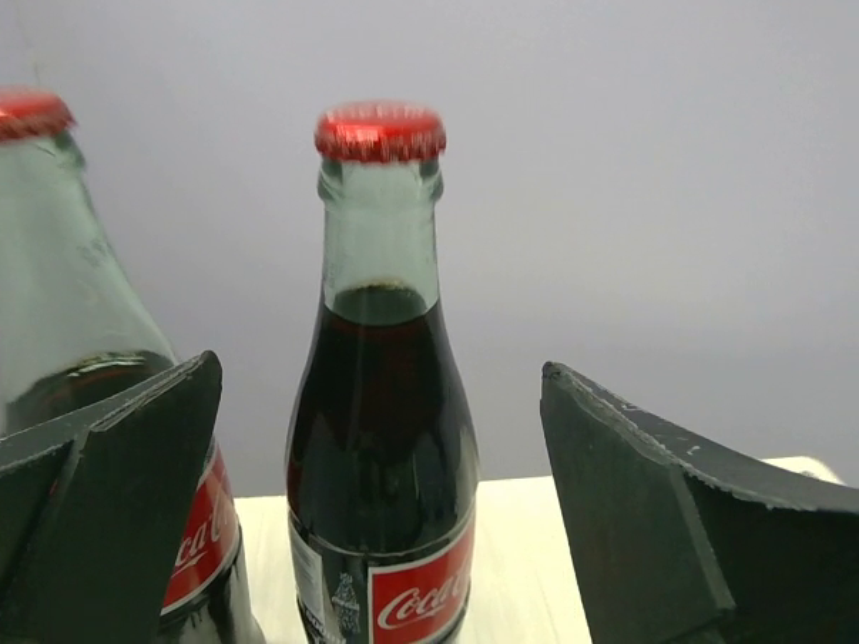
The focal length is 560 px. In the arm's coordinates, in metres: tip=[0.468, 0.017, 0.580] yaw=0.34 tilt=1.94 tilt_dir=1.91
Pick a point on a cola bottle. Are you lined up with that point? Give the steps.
Cola bottle: at (382, 458)
Going straight down, the gripper lands at: (379, 371)
Gap right in the picture ≈ 0.002 m
Gap up in the picture ≈ -0.013 m
Picture right, in the arm's axes = (cos(yaw), sin(yaw)) = (cos(0.34), sin(0.34)) = (0.943, 0.333)
Picture up, in the arm's axes = (-sin(yaw), cos(yaw)) = (-0.333, 0.943)
Move = gap right * picture right + gap up * picture up = 0.002 * (0.943, 0.333) + (-0.013) * (-0.333, 0.943) = (0.006, -0.012) m
Target = tip + move = (0.468, 0.017) + (0.006, -0.012) = (0.474, 0.005) m
Length of the move = sqrt(0.006^2 + (-0.012)^2) = 0.013 m
Lined up (within 0.02 m)? 0.013 < 0.02, so yes
